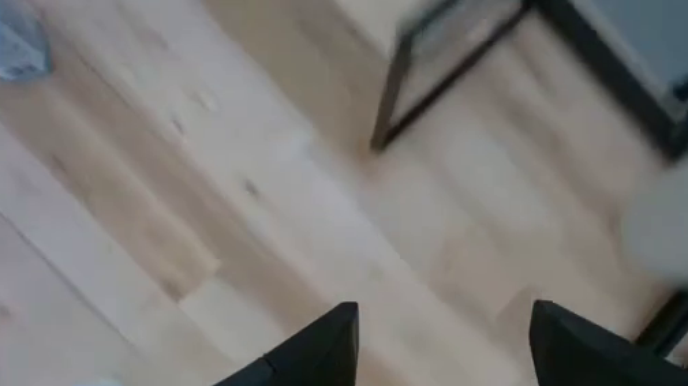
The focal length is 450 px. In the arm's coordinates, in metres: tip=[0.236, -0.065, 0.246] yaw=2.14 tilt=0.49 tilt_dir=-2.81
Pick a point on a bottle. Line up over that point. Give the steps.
Bottle: at (4, 33)
Spot straight below the gripper: (379, 305)
Error right in the image ≈ -0.257 m
Error up in the image ≈ 0.180 m
Image right, in the arm's axes = (cos(yaw), sin(yaw)) = (cos(2.14), sin(2.14)) = (-0.539, 0.842)
Image up, in the arm's axes = (-sin(yaw), cos(yaw)) = (-0.842, -0.539)
Move = error right · image right + error up · image up = -0.257 · (-0.539, 0.842) + 0.180 · (-0.842, -0.539) = (-0.013, -0.313) m
New position = tip + move = (0.236, -0.065) + (-0.013, -0.313) = (0.223, -0.378) m
Length of the move = √((-0.013)² + (-0.313)²) = 0.313 m
Lined up to begin with (within 0.02 m)? 0.313 ≥ 0.02, so no
